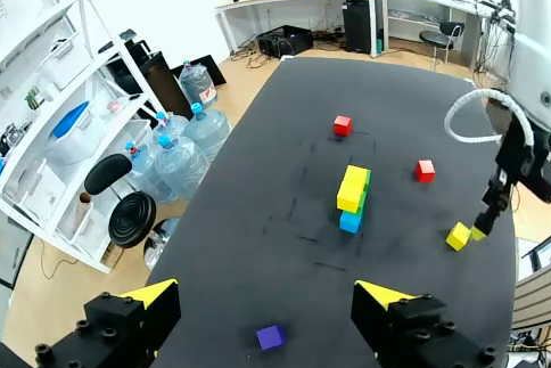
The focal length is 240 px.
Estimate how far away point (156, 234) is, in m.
1.248
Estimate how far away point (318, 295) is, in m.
0.335
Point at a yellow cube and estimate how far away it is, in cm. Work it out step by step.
Location: (351, 191)
Edge pixels: (345, 209), (354, 182)
Span in the image = √((354 - 345)² + (209 - 182)²) = 28 px
True span ≈ 4.0 cm
Distance = focal length · true span / span in the image = 240 · 4.0 / 28 = 34.3 cm
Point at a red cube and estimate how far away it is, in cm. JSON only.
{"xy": [343, 123], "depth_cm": 47.5}
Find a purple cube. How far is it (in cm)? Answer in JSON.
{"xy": [270, 336], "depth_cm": 29.1}
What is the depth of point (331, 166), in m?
0.458
